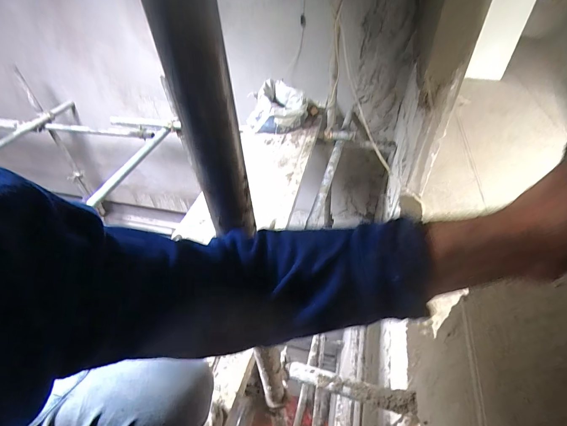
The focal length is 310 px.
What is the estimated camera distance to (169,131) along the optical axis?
82.92 inches

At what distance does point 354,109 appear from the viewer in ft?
7.338

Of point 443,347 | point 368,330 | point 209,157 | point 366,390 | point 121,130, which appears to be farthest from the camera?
point 121,130

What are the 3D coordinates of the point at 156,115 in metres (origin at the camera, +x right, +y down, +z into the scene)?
(-1.009, -0.772, 2.461)

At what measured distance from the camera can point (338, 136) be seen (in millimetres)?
1868

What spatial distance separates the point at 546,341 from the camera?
13.17 inches

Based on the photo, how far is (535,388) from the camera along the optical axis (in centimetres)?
34.1

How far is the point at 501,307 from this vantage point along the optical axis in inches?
17.14

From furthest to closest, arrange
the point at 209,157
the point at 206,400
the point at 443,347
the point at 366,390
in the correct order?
the point at 366,390, the point at 443,347, the point at 206,400, the point at 209,157

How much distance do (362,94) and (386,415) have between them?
1.861 metres

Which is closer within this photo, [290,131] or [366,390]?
[366,390]

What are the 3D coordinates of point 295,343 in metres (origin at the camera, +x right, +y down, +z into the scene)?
(0.082, 0.859, 2.054)

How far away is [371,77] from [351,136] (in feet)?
1.459

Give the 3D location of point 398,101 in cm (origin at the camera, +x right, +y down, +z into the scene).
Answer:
(77.0, -74.5, 208.5)

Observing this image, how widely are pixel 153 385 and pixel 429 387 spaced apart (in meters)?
0.590

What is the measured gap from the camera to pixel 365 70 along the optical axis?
1.980m

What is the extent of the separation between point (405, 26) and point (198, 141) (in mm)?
2015

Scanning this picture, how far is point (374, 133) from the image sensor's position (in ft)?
7.210

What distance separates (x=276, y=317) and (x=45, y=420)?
325 mm

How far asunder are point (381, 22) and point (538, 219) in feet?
6.564

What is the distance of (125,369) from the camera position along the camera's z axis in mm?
396

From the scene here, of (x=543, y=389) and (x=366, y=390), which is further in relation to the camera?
(x=366, y=390)
